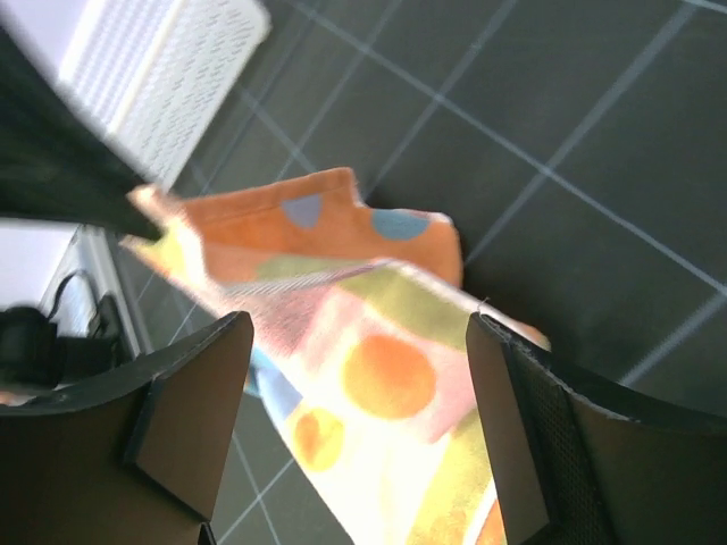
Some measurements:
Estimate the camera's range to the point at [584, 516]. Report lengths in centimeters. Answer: Approximately 7.2 cm
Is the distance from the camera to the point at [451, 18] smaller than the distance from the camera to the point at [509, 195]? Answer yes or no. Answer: No
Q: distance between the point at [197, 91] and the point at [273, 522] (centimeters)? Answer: Approximately 43.2 cm
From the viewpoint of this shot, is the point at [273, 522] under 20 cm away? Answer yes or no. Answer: No
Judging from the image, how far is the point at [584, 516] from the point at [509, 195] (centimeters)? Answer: Approximately 22.3 cm
